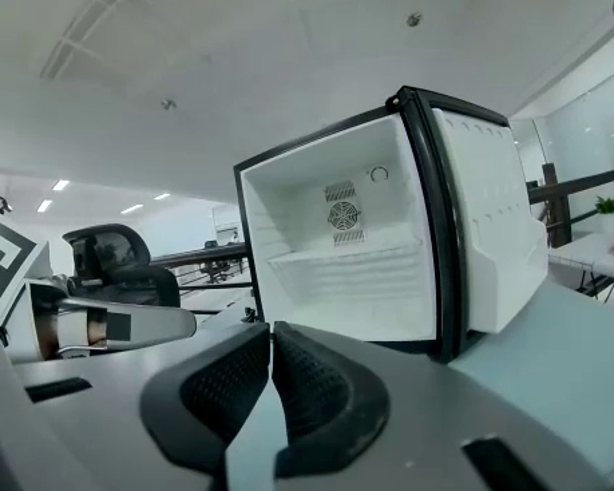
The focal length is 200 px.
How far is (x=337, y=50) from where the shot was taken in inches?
85.00

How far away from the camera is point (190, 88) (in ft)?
6.261

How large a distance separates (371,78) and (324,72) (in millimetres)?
821

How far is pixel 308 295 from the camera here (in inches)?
25.18

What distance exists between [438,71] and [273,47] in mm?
2578

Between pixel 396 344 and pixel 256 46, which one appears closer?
pixel 396 344

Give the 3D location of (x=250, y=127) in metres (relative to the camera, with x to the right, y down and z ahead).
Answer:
(-0.918, -2.011, 2.997)

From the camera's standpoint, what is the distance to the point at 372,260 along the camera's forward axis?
55.6 cm

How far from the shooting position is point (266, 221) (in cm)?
51.7

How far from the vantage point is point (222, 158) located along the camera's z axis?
312.1cm

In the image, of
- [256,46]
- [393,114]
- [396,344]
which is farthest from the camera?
[256,46]

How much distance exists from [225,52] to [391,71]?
2.547 metres

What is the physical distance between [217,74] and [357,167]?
111.90 inches

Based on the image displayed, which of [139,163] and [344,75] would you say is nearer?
[139,163]

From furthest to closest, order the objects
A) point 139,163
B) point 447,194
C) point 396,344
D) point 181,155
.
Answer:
1. point 181,155
2. point 139,163
3. point 396,344
4. point 447,194

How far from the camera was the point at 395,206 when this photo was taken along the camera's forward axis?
0.514 meters

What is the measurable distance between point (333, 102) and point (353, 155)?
11.403 feet

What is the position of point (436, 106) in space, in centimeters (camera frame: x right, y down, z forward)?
(22.3, -21.9, 26.6)

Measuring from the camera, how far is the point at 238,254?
1.051 meters

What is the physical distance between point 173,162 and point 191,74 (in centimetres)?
135.5

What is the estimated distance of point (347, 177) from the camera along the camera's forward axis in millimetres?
551

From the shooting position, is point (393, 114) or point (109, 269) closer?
point (393, 114)

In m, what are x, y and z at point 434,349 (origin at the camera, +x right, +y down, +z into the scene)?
(0.231, 0.189, 0.328)
